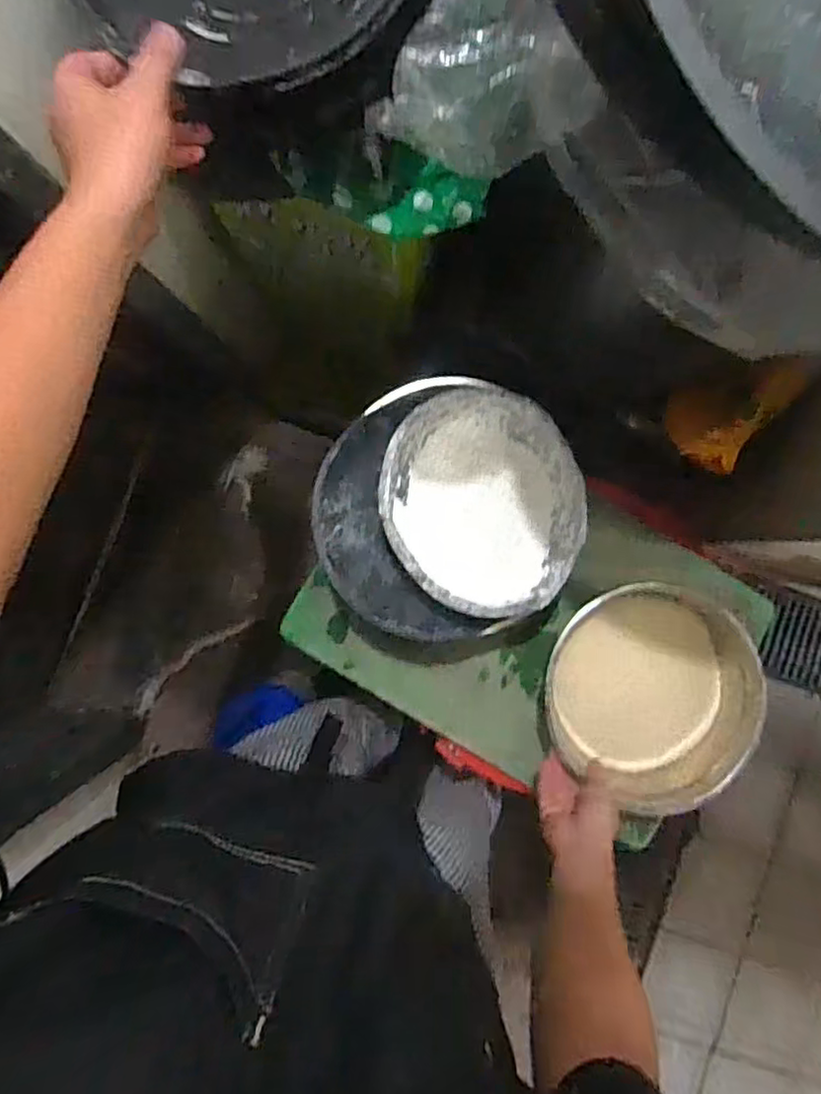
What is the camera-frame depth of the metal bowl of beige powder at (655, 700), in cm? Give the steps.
Opposite edges: (658, 584), (658, 818)
Real span across the line of sight ≈ 31.1 cm
Apparent span = 818 - 584 = 234 px
Focal length ≈ 650 px
Distance from the camera = focal length · real span / apparent span = 650 · 31.1 / 234 = 86.4 cm
